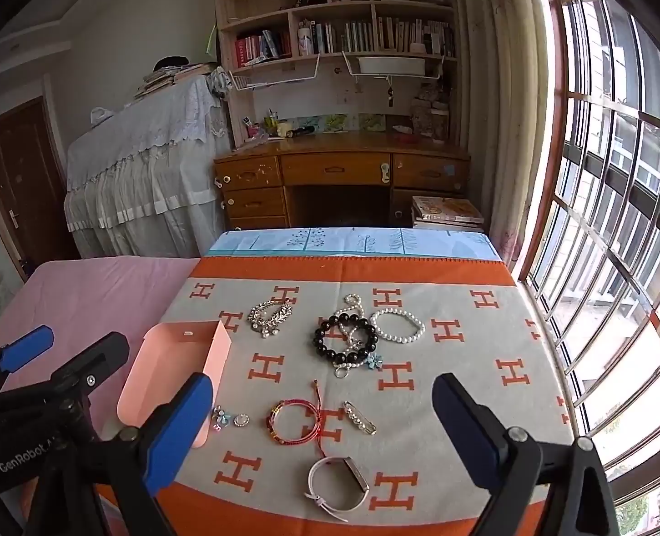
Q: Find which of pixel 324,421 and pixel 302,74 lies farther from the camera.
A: Pixel 302,74
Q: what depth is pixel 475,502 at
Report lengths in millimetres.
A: 181 mm
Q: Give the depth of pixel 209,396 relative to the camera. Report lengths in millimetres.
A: 101 mm
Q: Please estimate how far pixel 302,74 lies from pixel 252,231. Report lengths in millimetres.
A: 1255 mm
